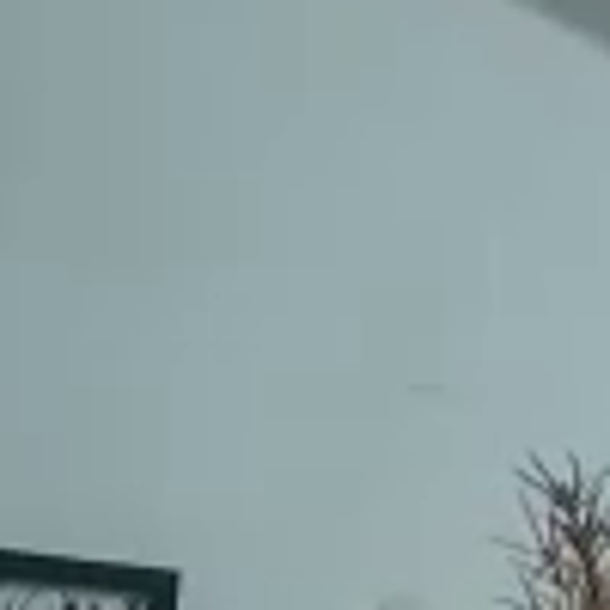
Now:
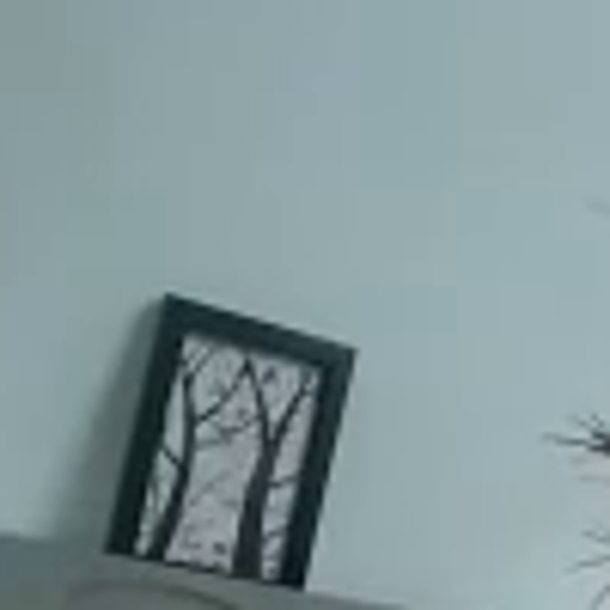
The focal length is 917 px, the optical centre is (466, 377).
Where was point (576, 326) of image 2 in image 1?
[406, 505]
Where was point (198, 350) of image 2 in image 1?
[17, 598]
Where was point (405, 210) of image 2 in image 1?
[212, 421]
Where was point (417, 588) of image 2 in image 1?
out of view
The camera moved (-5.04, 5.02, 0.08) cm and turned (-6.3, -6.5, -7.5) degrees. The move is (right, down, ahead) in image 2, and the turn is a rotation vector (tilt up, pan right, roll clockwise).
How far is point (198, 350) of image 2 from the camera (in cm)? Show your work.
Same point in image 1: (17, 598)
Lens distortion: too large to triangulate
Depth ≈ 48.0 cm
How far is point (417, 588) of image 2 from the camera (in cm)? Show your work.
Same point in image 1: out of view, so can't triangulate
Depth ≈ 58.6 cm
